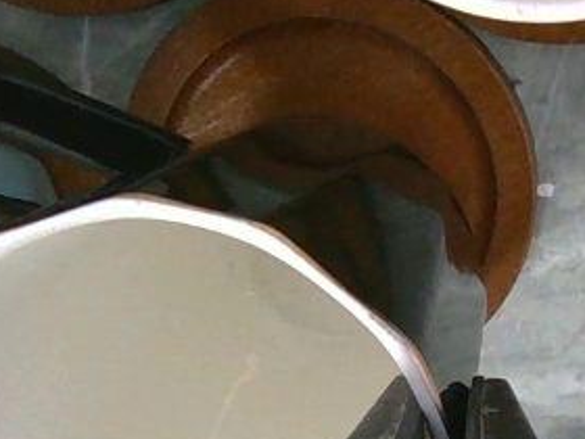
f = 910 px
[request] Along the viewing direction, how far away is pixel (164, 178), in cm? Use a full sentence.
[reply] Measured from the camera, pixel (164, 178) is 13.9cm away.
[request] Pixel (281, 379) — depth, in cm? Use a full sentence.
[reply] Pixel (281, 379) sits 18.8cm from the camera.
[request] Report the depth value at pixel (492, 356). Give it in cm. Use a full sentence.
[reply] The estimated depth of pixel (492, 356) from the camera is 25.1cm.
